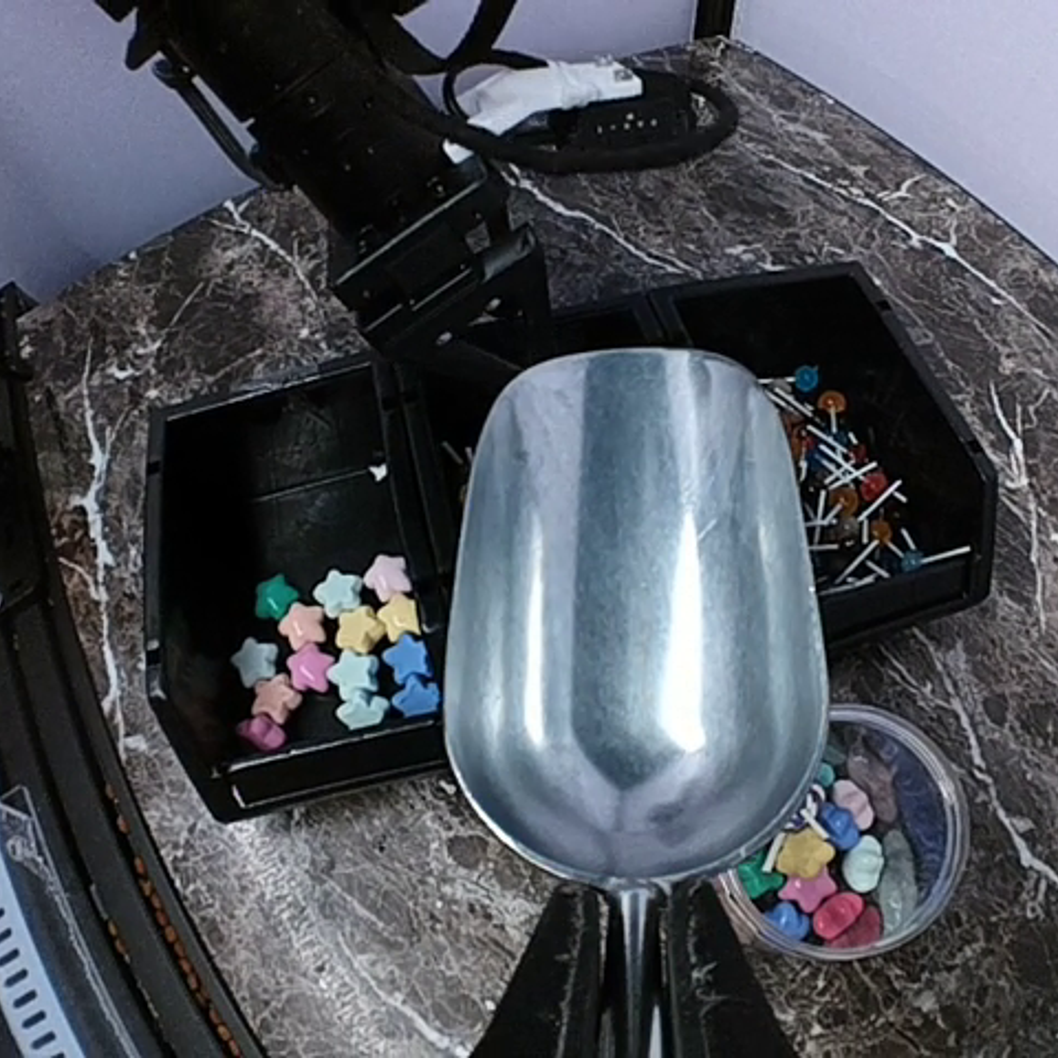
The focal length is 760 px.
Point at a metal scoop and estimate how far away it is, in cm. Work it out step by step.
Pixel: (638, 660)
Endpoints: (448, 703), (827, 703)
Apparent size = 827 - 448 = 379 px
Real size ≈ 5.6 cm
Distance = focal length * real size / apparent size = 760 * 5.6 / 379 = 11.2 cm
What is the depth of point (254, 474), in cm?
34.9
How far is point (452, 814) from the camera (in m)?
0.301
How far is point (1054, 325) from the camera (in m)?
0.478
